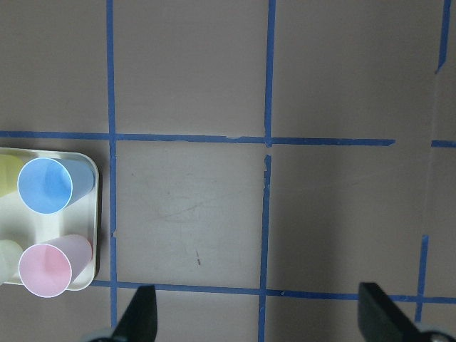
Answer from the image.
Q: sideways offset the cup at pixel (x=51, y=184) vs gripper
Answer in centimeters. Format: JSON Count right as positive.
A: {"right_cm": -28.3}
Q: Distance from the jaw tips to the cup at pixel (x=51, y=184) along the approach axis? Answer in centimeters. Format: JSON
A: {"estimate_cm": 33.6}
